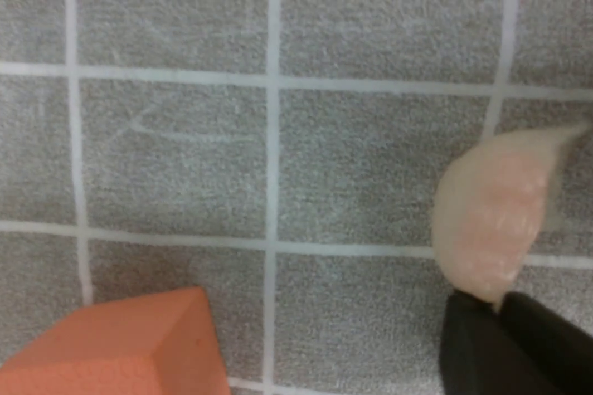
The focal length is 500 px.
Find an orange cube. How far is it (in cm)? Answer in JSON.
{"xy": [130, 351], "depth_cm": 9.7}
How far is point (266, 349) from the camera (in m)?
0.129
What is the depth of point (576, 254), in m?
0.119
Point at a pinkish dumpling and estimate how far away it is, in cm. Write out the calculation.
Pixel: (500, 184)
Edge pixels: (452, 283), (526, 130)
Span in the image = sqrt((526 - 452)^2 + (283 - 130)^2) = 170 px
True span: about 3.8 cm
Depth = focal length * true span / span in the image = 500 * 3.8 / 170 = 11.2 cm
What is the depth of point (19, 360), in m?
0.102
